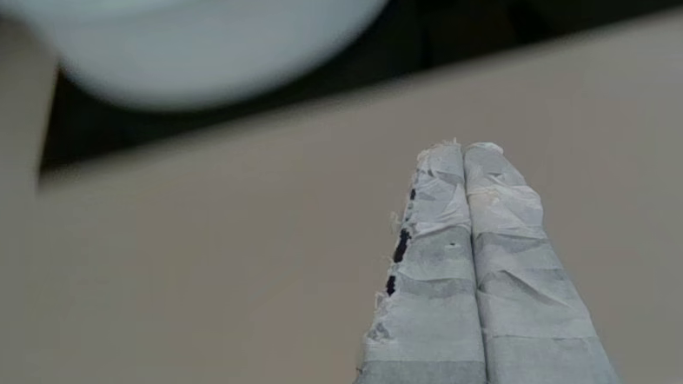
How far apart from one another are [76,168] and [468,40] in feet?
1.019

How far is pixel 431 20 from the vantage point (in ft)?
1.486

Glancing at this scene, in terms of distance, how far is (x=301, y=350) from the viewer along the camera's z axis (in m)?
0.318

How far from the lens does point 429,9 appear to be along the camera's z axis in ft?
1.510

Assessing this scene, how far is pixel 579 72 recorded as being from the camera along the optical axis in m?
0.387

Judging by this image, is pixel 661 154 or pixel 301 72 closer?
pixel 661 154

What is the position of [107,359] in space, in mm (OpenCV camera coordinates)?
(-134, 97, 345)

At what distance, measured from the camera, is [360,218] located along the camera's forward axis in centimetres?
35.9

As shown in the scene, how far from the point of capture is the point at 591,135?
353 millimetres

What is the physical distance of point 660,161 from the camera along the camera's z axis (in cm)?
32.9

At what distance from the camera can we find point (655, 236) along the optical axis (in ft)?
0.992

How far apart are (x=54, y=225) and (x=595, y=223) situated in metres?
0.361

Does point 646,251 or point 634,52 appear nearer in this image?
point 646,251

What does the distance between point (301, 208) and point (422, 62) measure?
5.94 inches

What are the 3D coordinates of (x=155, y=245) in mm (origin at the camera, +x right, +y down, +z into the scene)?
(-119, 35, 386)

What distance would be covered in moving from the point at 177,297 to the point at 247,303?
0.046 meters

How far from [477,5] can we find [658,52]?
0.479 ft

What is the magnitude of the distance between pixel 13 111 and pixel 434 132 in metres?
0.352

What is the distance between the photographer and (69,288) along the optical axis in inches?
15.05

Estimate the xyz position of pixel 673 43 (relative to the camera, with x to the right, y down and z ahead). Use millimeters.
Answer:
(241, -109, 381)

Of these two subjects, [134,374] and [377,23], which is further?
[377,23]
